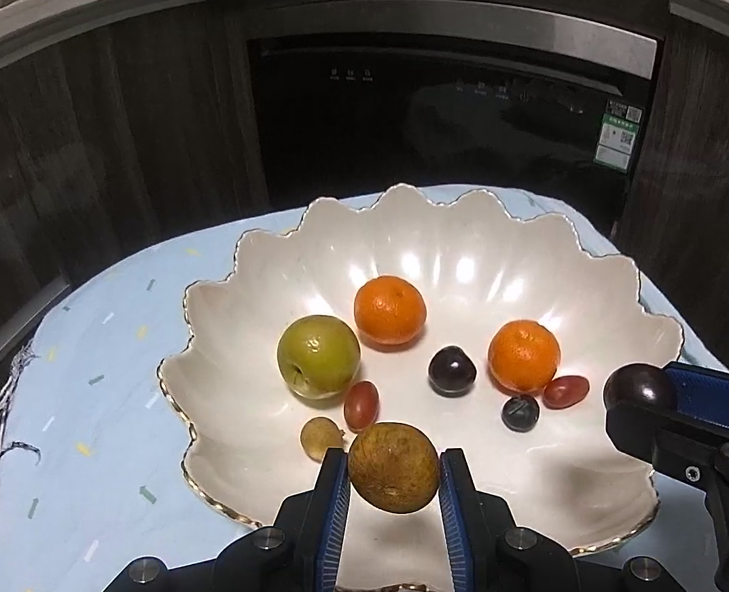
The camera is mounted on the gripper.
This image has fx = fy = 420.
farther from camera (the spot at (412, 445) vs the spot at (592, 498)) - The spot at (592, 498)
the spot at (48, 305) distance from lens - 46.6 cm
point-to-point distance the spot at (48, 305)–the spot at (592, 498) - 64.1 cm
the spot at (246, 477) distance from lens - 17.1 cm
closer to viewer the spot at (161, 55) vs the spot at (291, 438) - The spot at (291, 438)
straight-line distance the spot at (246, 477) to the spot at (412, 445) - 10.3 cm
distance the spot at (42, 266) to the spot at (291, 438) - 48.2 cm
